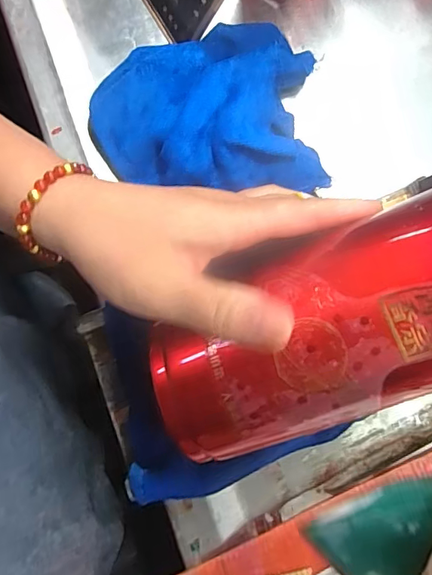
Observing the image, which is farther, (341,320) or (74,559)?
(74,559)

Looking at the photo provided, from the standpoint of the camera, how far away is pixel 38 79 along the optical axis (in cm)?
31.2

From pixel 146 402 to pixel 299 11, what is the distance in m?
0.297

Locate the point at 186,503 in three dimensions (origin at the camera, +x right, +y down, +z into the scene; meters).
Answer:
(-0.016, 0.119, 0.316)

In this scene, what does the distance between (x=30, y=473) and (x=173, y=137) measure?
0.626 ft

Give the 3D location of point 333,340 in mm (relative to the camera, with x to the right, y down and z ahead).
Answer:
(50, 18, 201)

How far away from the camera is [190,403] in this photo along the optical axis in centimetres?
24.5

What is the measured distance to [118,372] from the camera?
0.304 m

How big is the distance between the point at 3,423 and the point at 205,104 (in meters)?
0.202

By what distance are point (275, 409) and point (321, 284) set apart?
0.056m

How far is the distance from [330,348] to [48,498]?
0.148 meters

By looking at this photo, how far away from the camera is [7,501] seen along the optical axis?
22.4 centimetres

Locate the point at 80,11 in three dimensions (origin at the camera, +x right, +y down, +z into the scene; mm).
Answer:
(-103, -211, 315)

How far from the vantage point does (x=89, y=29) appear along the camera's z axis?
1.037 feet

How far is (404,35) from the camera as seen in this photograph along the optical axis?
0.317 m

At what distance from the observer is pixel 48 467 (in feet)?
0.817

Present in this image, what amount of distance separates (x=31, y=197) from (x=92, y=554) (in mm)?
179

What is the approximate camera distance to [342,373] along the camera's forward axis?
0.667ft

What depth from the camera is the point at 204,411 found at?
0.799 ft
